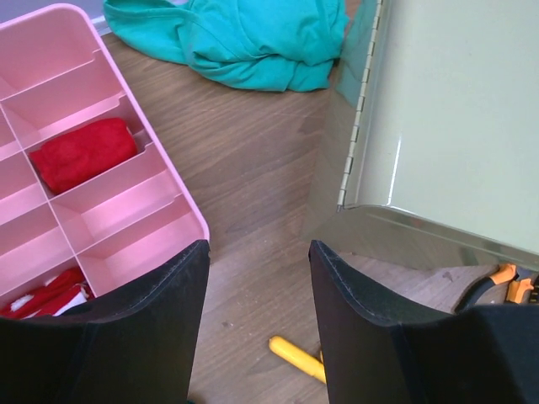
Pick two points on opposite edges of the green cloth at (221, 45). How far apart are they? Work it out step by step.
Physical size ≈ 27.0 cm
Endpoints: (130, 45), (340, 45)
Size in pixels = 340 − 130 = 210 px
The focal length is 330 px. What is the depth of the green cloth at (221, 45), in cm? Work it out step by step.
Distance = focal length × physical size ÷ size in pixels = 330 × 27.0 ÷ 210 = 42.4 cm
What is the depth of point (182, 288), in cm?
10.6
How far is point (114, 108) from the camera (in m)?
0.335
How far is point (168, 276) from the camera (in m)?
0.099
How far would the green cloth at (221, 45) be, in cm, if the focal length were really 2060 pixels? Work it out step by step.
Distance = focal length × physical size ÷ size in pixels = 2060 × 27.0 ÷ 210 = 264.9 cm
